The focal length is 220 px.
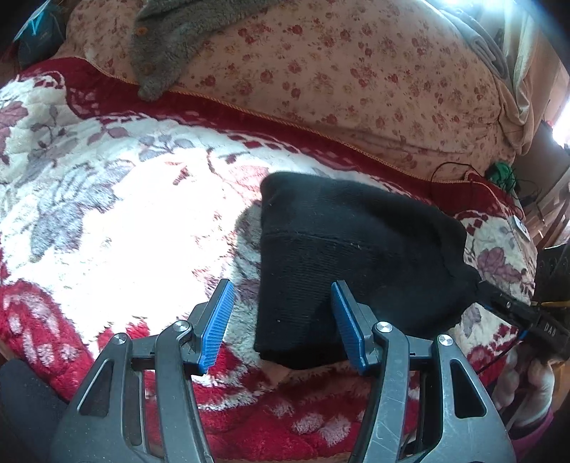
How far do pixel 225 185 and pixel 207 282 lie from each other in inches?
4.29

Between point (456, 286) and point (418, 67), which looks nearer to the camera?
point (456, 286)

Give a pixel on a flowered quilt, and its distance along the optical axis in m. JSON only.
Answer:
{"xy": [338, 71], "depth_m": 0.362}

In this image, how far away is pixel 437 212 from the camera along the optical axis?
0.182m

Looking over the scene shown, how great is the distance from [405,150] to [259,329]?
0.512 metres

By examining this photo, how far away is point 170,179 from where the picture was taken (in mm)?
200

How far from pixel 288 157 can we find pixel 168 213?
193 millimetres

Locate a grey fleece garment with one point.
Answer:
(164, 46)

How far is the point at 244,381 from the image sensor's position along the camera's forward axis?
126mm

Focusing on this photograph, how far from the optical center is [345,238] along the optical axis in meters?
0.140

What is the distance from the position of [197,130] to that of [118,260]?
22.7cm

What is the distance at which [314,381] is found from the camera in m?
0.140

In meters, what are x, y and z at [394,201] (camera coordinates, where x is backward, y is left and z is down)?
(-0.164, -0.093, -0.027)

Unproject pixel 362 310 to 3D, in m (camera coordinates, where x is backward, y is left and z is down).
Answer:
(-0.090, -0.036, 0.034)

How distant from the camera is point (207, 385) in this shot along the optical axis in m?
0.117

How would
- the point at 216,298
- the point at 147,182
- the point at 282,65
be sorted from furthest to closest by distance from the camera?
the point at 282,65, the point at 147,182, the point at 216,298

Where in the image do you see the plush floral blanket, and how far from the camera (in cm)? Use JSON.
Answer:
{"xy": [118, 213], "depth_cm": 15.7}

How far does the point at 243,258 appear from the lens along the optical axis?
17.8 cm

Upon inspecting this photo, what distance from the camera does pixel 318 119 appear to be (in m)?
0.399

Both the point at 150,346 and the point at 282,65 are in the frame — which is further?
the point at 282,65
